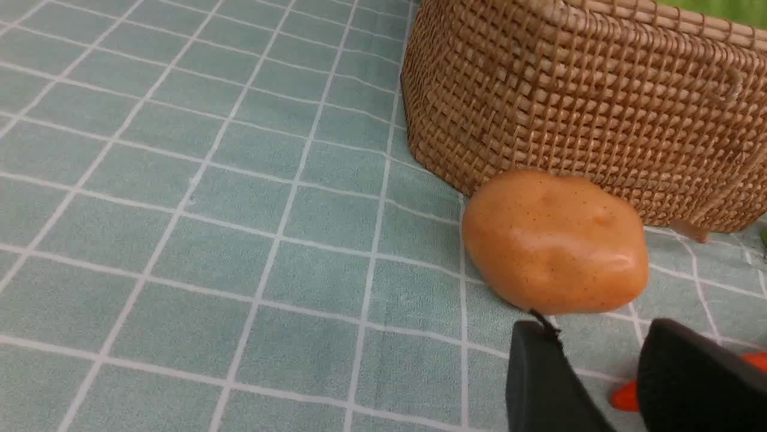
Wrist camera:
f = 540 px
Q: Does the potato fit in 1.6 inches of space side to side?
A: no
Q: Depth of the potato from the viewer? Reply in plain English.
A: The camera is separated from the potato by 9.1 inches.
